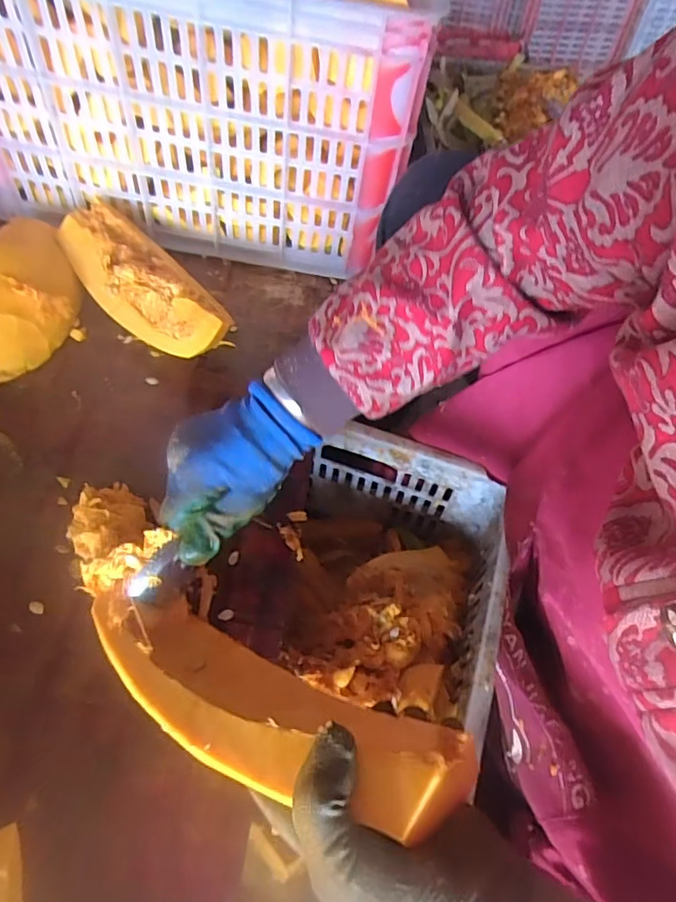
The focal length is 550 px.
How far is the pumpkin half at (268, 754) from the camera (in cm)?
31.7
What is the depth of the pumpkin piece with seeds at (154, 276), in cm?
59.8
